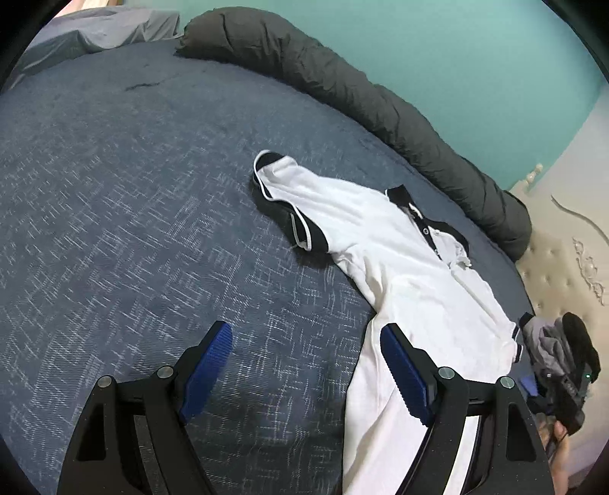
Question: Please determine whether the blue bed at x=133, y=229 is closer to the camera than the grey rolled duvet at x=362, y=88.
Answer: yes

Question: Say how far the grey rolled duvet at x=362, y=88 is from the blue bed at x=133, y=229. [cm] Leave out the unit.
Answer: 80.3

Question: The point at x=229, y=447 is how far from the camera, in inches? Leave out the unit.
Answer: 3.9

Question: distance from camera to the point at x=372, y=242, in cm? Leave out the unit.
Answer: 28.2

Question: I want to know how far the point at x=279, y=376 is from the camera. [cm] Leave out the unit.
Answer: 14.4

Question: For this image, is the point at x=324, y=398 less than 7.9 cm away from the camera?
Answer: no

